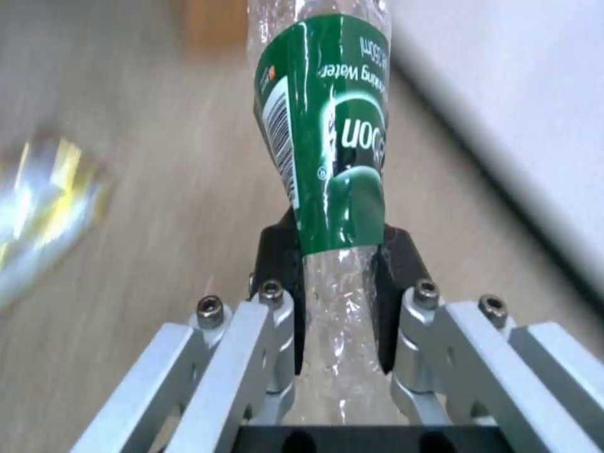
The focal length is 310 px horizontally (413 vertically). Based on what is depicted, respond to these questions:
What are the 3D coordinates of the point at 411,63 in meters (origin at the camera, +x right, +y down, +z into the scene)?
(0.206, -0.232, 0.575)

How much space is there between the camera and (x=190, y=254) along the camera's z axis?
303mm

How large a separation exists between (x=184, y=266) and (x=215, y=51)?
0.277m

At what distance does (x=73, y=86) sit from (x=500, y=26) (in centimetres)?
58.3

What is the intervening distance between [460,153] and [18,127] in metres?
0.609

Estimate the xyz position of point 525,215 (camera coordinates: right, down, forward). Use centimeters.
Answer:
(35.4, -1.4, 48.4)

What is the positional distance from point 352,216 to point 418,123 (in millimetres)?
532

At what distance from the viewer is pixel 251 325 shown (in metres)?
0.074

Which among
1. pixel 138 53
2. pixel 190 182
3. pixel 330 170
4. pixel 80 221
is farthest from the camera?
pixel 138 53

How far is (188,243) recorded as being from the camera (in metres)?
0.308

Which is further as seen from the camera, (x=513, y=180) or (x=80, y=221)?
(x=513, y=180)

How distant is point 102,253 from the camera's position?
274 mm

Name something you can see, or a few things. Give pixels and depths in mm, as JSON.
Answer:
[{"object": "bottle", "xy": [327, 158], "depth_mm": 105}]

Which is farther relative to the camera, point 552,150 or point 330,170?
point 552,150

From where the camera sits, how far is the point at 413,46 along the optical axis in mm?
566

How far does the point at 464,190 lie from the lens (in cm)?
52.7

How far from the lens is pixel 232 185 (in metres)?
0.363

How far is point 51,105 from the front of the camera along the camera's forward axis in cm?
32.7
